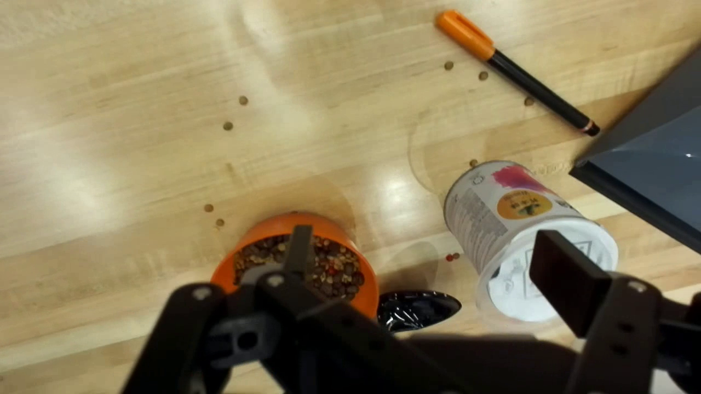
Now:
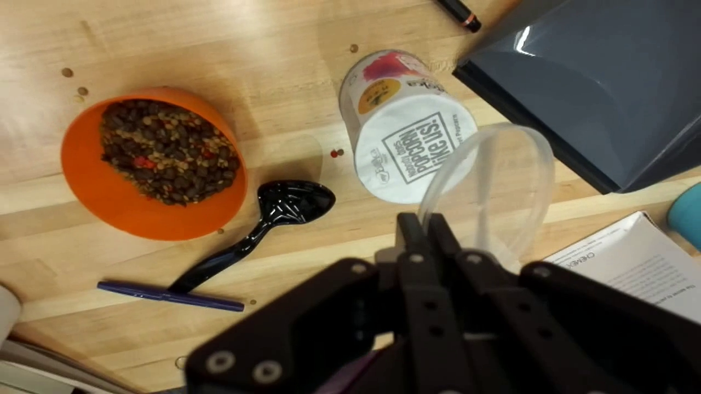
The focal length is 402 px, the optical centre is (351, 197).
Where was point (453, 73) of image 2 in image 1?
[570, 173]
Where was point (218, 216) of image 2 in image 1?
hidden
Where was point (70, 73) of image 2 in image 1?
[211, 208]
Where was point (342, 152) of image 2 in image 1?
[457, 256]
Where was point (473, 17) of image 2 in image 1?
[592, 124]
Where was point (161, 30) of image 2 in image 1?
[295, 163]
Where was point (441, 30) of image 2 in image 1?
[557, 136]
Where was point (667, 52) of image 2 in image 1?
out of view
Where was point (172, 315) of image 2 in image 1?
out of view
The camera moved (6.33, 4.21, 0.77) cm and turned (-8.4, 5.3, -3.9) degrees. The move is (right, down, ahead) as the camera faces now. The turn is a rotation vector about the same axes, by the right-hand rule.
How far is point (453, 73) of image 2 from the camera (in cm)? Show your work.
Same point in image 1: (570, 173)
Lens distortion: small
With the camera's turn undone = (570, 173) rotated by (8.4, -5.3, 3.9) degrees = (530, 129)
Shift in x = 530 - 453 = 77 px
Pixels from centre = 530 - 351 = 179 px
Depth = (focal length * move right - pixels from centre * move ahead) / shift = (402 * 6.33 - 179 * 0.77) / 77 = (2544.66 - 137.83) / 77 = 2406.83 / 77 = 31.3 cm
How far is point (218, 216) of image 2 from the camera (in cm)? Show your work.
Same point in image 1: hidden, so can't triangulate
Depth by eye: about 31.6 cm
